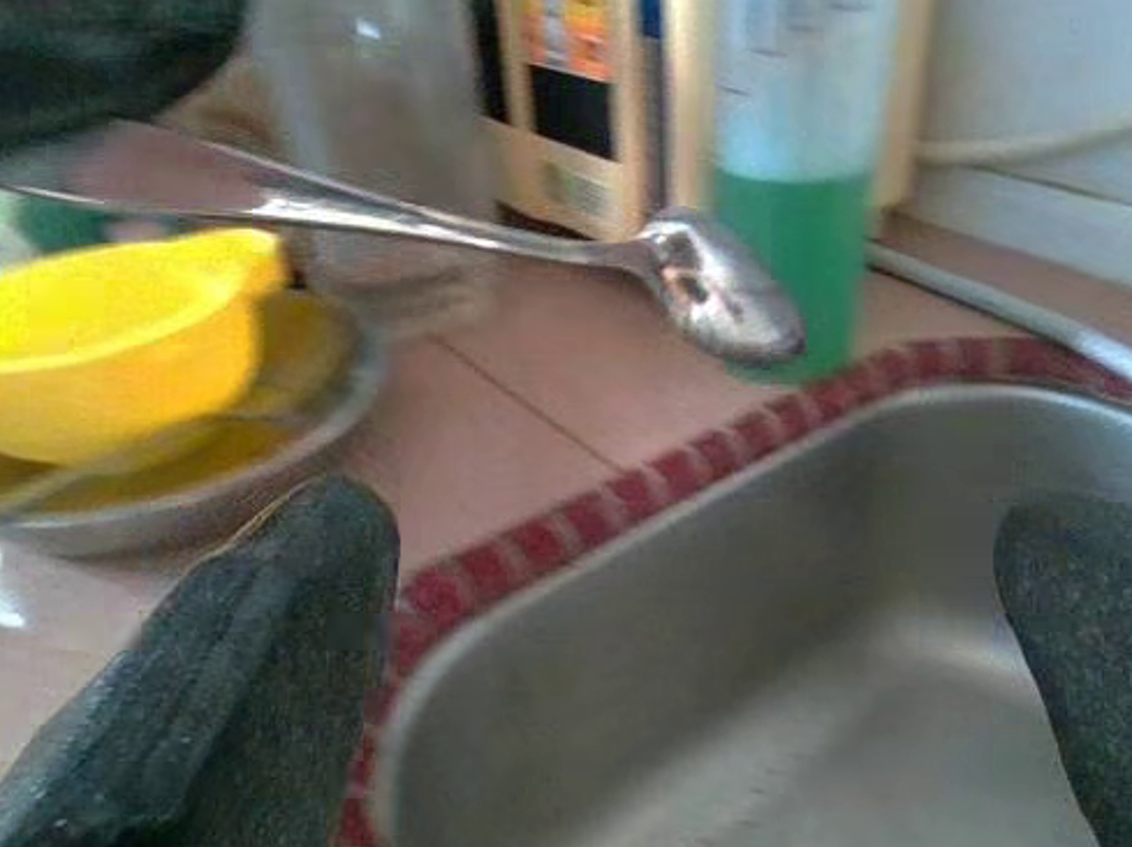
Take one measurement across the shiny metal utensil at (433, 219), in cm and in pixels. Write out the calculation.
Real size ≈ 14.9 cm
Endpoints: (77, 134), (793, 305)
Apparent size = √((793 − 77)² + (305 − 134)²) = 736 px
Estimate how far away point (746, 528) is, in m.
0.35
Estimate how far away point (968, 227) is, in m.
0.48
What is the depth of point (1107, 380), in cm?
36.2
